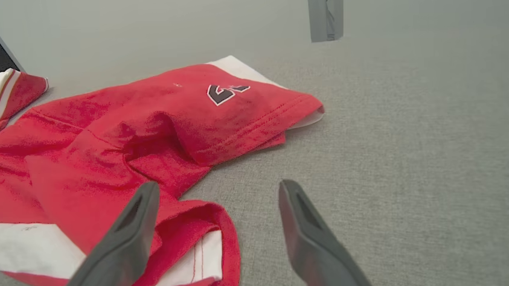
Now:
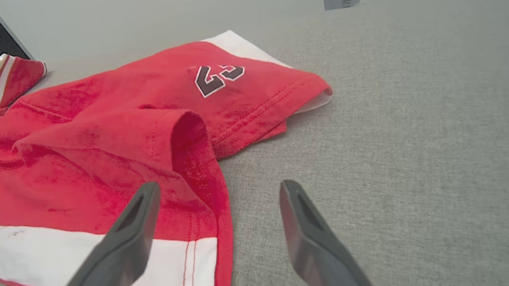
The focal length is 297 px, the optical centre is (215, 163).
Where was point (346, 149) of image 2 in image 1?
[337, 158]
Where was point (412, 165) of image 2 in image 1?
[394, 172]
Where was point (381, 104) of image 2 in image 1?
[365, 121]
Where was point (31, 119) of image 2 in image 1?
[40, 128]
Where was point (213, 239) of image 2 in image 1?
[217, 234]
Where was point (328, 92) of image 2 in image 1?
[320, 110]
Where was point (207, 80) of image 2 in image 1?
[218, 91]
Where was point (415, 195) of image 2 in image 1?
[396, 196]
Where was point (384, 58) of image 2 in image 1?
[367, 83]
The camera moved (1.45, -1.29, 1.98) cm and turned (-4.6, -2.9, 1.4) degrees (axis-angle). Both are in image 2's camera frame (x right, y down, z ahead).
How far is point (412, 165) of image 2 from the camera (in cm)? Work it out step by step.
Same point in image 1: (394, 172)
Lens distortion: small
Without the rotation = (394, 172) rotated by (4.6, 2.9, -1.4) degrees = (415, 143)
Disparity in y = 143 − 165 = -22 px
Pixels from centre = 143 − 163 = -20 px
Depth = (focal length × move down − pixels from centre × move ahead) ÷ disparity = (297 × (-1.29) − (-20) × 1.98) ÷ (-22) = (-383.13 − (-39.6)) ÷ (-22) = -343.53 ÷ (-22) = 15.6 cm
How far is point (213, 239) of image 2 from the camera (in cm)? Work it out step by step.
Same point in image 1: (217, 234)
Lens distortion: small
Without the rotation = (217, 234) rotated by (4.6, 2.9, -1.4) degrees = (233, 209)
Disparity in y = 209 − 239 = -30 px
Pixels from centre = 209 − 163 = 46 px
Depth = (focal length × move down − pixels from centre × move ahead) ÷ disparity = (297 × (-1.29) − 46 × 1.98) ÷ (-30) = (-383.13 − 91.08) ÷ (-30) = -474.21 ÷ (-30) = 15.8 cm
